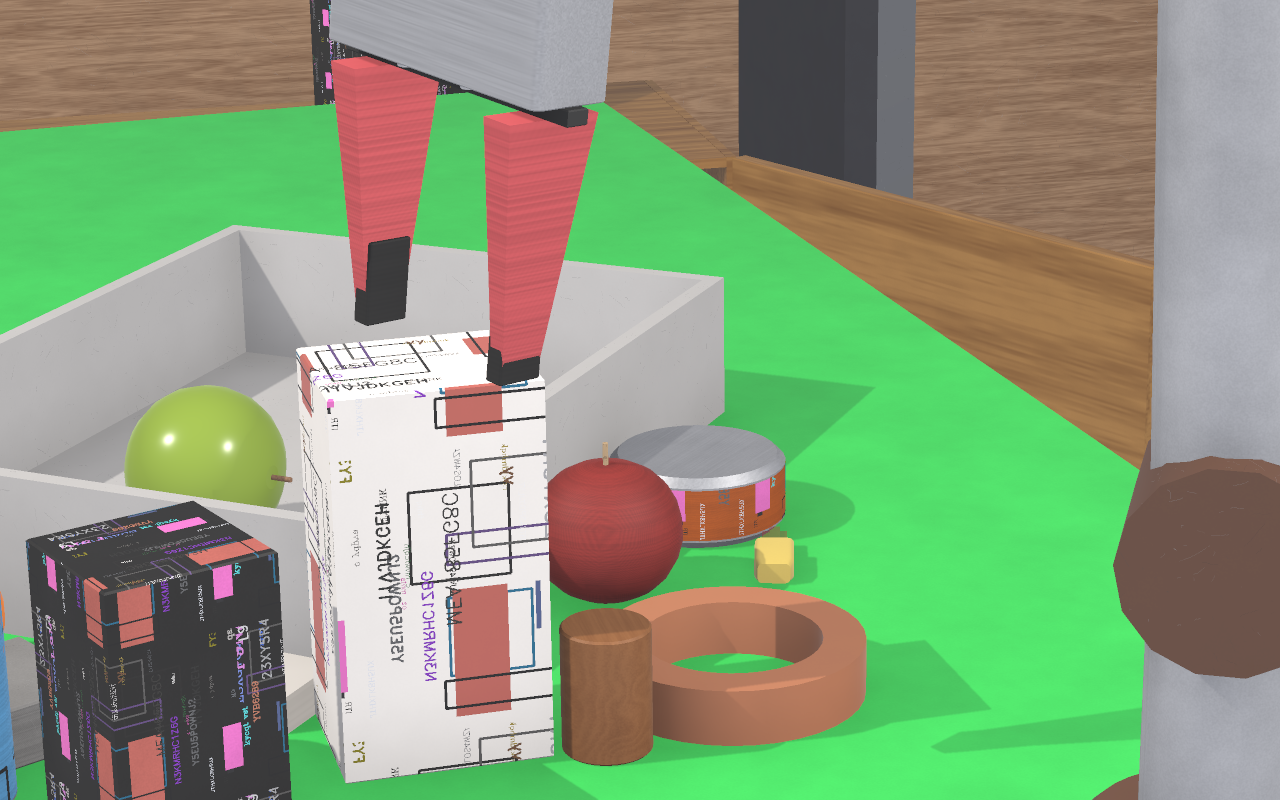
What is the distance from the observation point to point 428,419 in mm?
1139

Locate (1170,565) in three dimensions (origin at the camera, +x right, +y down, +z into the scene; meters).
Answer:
(0.176, 0.055, 0.991)

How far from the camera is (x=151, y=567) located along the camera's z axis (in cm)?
107.2

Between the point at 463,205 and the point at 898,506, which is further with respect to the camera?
the point at 463,205

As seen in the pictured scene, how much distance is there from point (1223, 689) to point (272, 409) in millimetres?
721

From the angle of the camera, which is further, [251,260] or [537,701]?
[251,260]

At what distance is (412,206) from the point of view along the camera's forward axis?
1092 millimetres

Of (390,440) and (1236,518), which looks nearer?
(1236,518)

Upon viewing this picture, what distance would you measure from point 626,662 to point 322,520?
5.18 inches

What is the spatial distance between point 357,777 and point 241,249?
573 mm

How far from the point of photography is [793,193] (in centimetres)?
233.4

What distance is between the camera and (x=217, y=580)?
3.524 feet

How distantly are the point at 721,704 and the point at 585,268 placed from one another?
0.450m

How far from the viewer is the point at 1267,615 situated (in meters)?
0.988

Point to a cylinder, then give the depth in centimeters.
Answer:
(606,686), 117.7 centimeters

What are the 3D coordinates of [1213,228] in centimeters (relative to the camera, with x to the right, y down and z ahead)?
(18.5, -5.5, 96.6)

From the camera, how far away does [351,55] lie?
7.757 ft

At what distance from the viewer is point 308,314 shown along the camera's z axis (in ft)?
5.520
